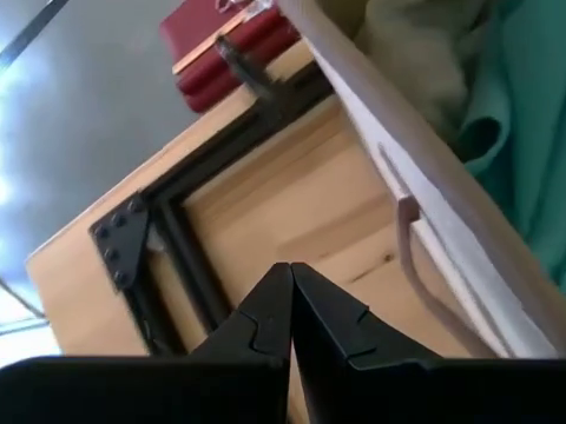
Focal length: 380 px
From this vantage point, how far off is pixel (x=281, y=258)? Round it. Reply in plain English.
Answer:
The depth of pixel (x=281, y=258) is 27 centimetres.
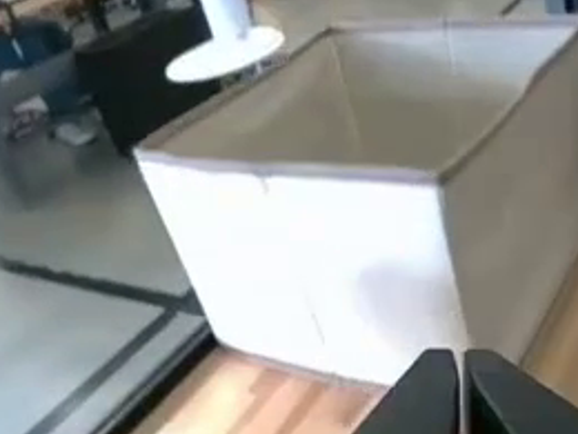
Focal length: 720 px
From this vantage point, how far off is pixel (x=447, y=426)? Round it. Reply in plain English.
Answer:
The depth of pixel (x=447, y=426) is 7 centimetres.
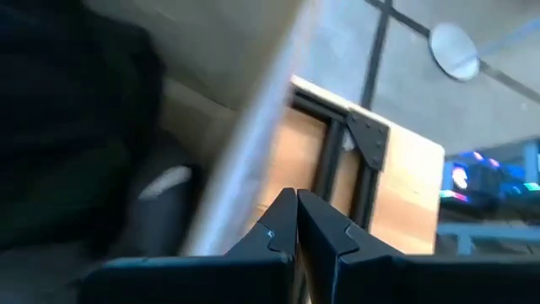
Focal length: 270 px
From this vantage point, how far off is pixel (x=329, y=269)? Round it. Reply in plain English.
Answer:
The depth of pixel (x=329, y=269) is 7 centimetres.
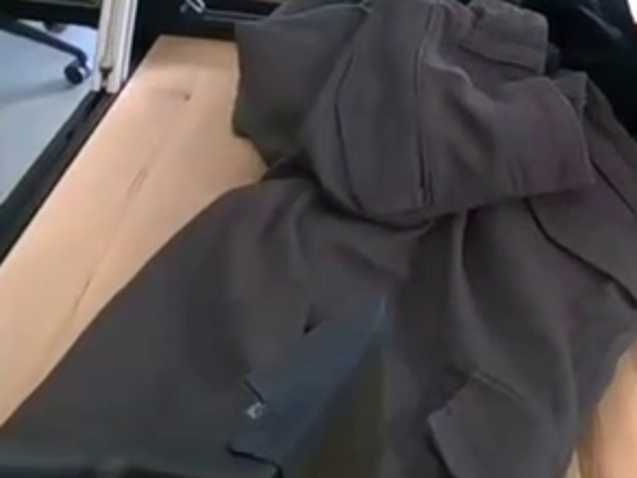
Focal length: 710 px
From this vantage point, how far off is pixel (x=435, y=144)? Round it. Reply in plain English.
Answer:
The depth of pixel (x=435, y=144) is 39 centimetres.
